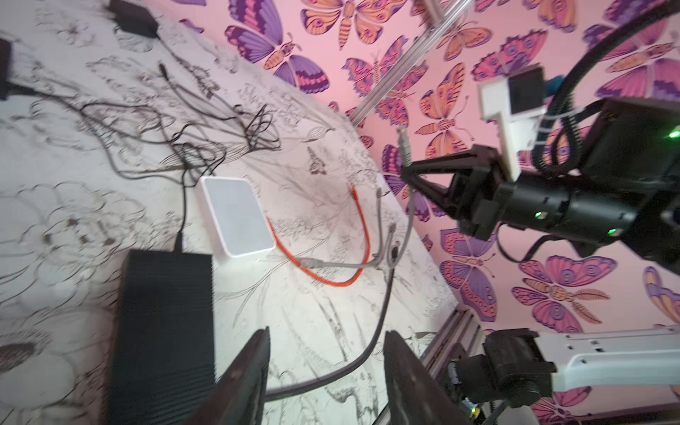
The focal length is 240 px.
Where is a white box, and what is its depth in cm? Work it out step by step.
Pixel: (239, 232)
Edges: (222, 177), (247, 258)
Size in pixels = √((247 - 222)² + (258 - 177)²) = 85 px
True size ≈ 10.5 cm
Distance from the camera = focal length × true size / size in pixels = 240 × 10.5 / 85 = 29.6 cm
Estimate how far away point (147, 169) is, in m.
0.267
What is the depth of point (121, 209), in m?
0.228
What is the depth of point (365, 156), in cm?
82.8
